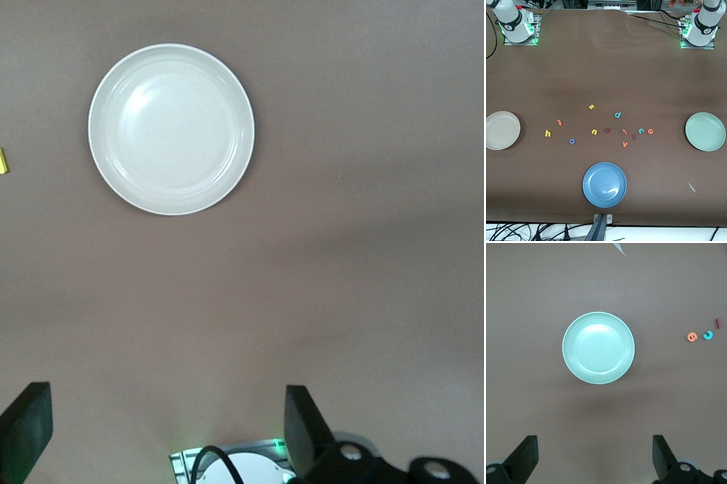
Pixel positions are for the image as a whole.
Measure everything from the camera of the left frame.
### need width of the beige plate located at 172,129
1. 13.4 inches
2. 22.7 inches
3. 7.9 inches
3. 7.9 inches

